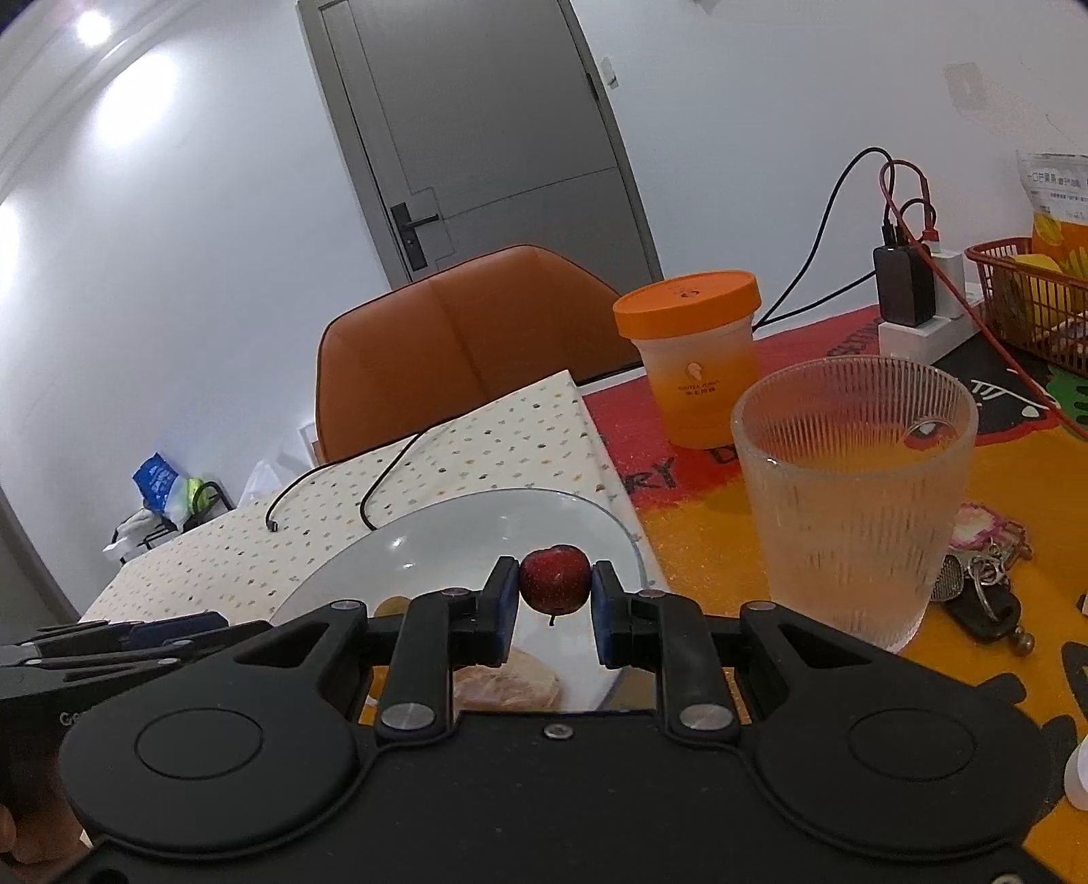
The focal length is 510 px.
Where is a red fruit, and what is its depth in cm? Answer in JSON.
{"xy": [553, 578], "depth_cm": 12.6}
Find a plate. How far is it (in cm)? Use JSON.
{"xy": [443, 545], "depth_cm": 29.0}
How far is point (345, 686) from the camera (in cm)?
7.1
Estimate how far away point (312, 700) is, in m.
0.055
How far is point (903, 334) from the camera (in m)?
0.343
